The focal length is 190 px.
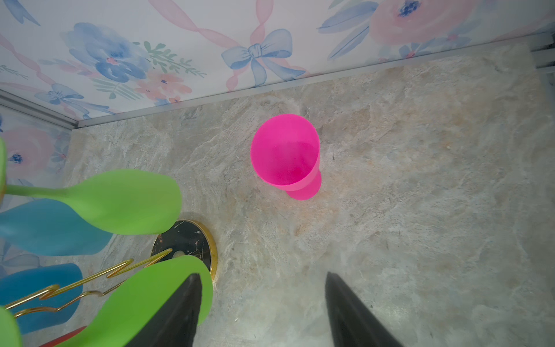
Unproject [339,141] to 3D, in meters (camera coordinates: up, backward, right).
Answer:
(0.057, -0.372, 0.147)

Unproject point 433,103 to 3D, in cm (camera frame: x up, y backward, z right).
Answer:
(11.4, -33.6, 29.7)

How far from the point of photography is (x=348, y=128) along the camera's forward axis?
37.2 cm

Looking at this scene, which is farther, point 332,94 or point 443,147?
point 332,94

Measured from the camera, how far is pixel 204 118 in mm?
482

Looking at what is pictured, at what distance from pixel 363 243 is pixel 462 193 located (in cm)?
16.4

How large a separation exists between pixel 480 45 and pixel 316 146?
0.38 metres

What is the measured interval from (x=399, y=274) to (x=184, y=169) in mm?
462

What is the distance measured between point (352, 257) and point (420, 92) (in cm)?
29.8

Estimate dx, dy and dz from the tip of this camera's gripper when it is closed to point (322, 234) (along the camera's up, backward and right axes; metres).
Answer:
(-0.052, -0.254, 0.108)

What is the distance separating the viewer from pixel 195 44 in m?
0.37

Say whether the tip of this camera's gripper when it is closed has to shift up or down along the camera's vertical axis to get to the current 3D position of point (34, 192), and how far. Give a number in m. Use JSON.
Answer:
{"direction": "up", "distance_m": 0.035}

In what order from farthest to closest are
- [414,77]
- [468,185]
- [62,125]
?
[62,125]
[414,77]
[468,185]

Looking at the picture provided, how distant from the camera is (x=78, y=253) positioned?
29.1 cm

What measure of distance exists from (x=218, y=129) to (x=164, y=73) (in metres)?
0.17

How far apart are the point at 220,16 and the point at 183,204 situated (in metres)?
0.35

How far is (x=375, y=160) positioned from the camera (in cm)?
34.6

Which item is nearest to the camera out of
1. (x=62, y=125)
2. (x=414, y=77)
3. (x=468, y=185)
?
(x=468, y=185)

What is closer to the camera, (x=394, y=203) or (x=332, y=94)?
(x=394, y=203)

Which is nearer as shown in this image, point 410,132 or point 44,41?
point 410,132

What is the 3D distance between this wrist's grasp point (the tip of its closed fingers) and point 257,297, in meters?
0.31

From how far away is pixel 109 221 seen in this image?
212 millimetres

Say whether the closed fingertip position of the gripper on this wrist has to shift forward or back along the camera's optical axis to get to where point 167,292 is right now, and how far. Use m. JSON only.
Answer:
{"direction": "forward", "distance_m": 0.105}

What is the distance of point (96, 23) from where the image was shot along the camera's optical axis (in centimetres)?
33.5

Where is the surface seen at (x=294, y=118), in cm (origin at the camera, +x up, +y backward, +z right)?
(6.1, -23.1, 3.8)

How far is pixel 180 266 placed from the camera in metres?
0.23

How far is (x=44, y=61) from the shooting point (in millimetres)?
416
